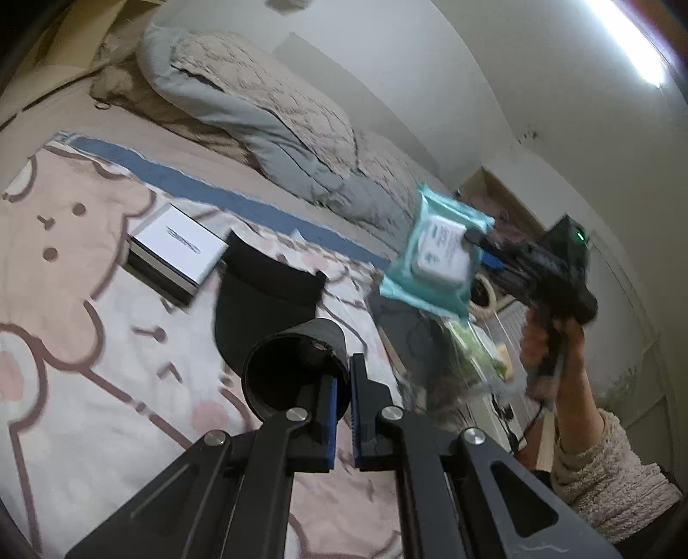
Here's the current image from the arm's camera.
**Question:** Give the depth of the black tube at column 296, row 370 relative to the camera. (in cm)
**Answer:** 13.8

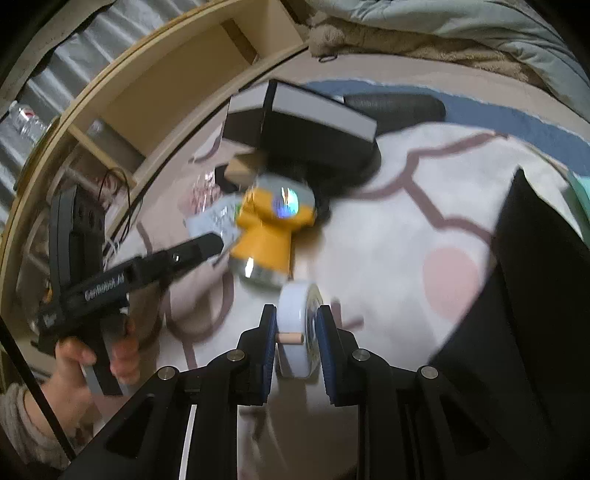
**Question:** Give the depth of the white tape roll at column 293, row 310 relative to the camera. (in cm)
**Answer:** 11.0

